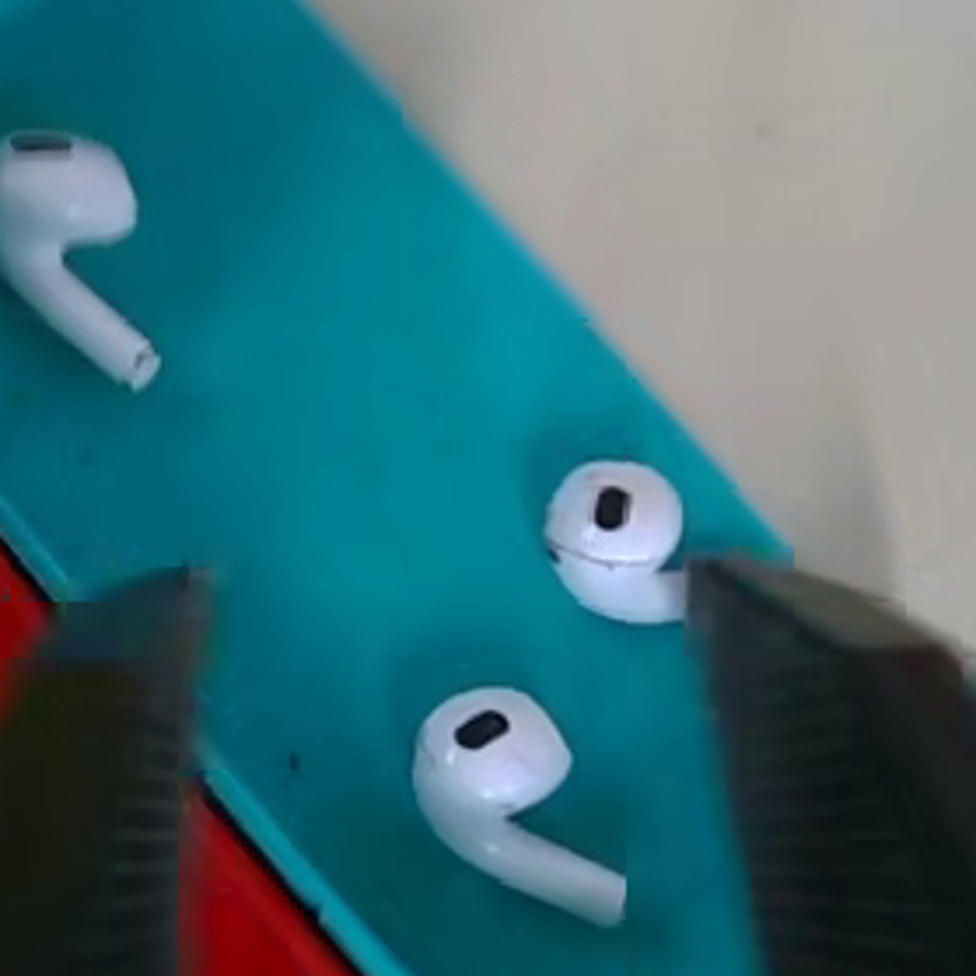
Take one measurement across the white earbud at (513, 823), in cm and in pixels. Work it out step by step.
Actual size ≈ 2.7 cm
Edge pixels: (459, 698), (547, 900)
Size in the image = √((547 - 459)² + (900 - 698)²) = 220 px
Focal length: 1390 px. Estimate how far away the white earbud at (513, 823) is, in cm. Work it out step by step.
Depth = focal length · actual size / size in the image = 1390 · 2.7 / 220 = 17.1 cm
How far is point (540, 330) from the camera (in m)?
0.21
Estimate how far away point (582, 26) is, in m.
0.23
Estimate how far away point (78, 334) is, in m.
0.18
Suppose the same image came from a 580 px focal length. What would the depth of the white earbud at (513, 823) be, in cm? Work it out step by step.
Depth = focal length · actual size / size in the image = 580 · 2.7 / 220 = 7.1 cm
